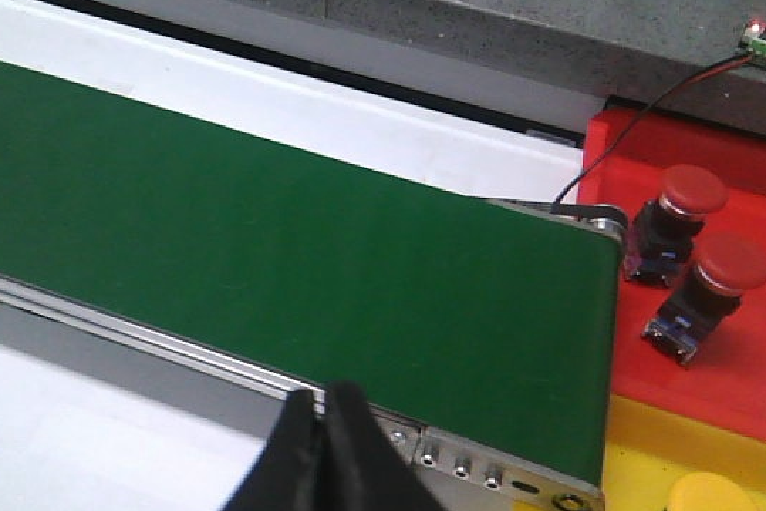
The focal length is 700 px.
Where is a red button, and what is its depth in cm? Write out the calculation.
Position in the image: (692, 188)
Edge pixels: (662, 189), (726, 189)
Size in pixels = 726 − 662 = 64 px
True size ≈ 3.5 cm
Depth = focal length × true size / size in pixels = 700 × 3.5 / 64 = 38.3 cm
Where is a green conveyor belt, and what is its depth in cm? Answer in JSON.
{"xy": [323, 269], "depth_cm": 36.0}
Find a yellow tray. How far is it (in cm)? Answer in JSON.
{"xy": [654, 444], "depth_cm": 37.5}
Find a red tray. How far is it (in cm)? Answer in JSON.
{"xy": [726, 390], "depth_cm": 40.6}
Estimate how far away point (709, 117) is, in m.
0.486
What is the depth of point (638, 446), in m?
0.378
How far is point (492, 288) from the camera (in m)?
0.360
